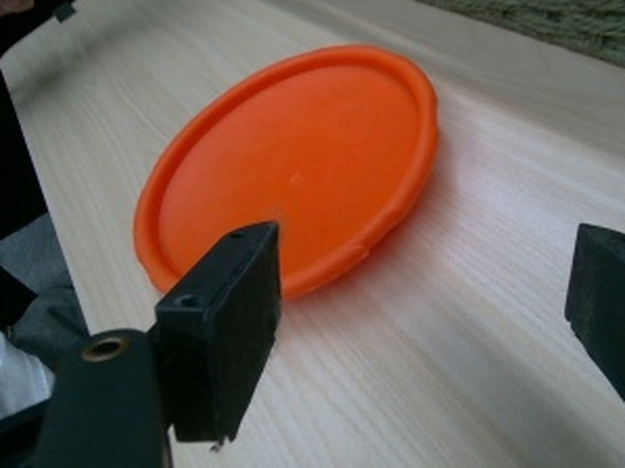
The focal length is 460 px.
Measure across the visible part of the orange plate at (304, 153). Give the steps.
True size ≈ 14.4 cm
Edges: (149, 272), (429, 86)
Size in pixels = √((429 - 149)² + (272 - 86)²) = 336 px
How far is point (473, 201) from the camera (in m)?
0.18
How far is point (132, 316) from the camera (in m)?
0.21
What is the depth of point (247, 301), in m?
0.08
